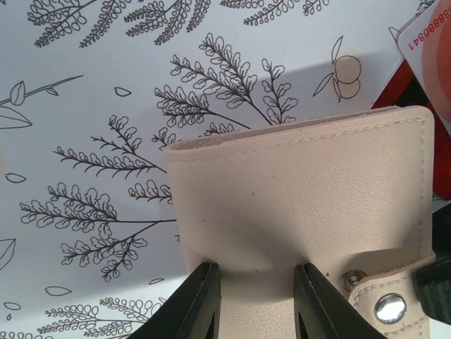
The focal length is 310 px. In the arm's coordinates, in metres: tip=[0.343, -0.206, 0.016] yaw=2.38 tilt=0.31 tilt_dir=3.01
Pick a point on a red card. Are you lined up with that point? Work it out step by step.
Red card: pixel (403, 93)
Spot straight below the gripper: (258, 279)
Gap right in the image ≈ 0.055 m
Gap up in the image ≈ 0.055 m
Image right, in the arm's axes = (cos(yaw), sin(yaw)) = (cos(2.38), sin(2.38)) = (-0.724, 0.690)
Image up, in the arm's axes = (-sin(yaw), cos(yaw)) = (-0.690, -0.724)
Move = gap right × image right + gap up × image up = 0.055 × (-0.724, 0.690) + 0.055 × (-0.690, -0.724) = (-0.078, -0.002) m
New position = tip + move = (0.343, -0.206) + (-0.078, -0.002) = (0.265, -0.208) m
Distance to move = √((-0.078)² + (-0.002)²) = 0.078 m
Lined up (within 0.02 m)? 0.078 ≥ 0.02, so no
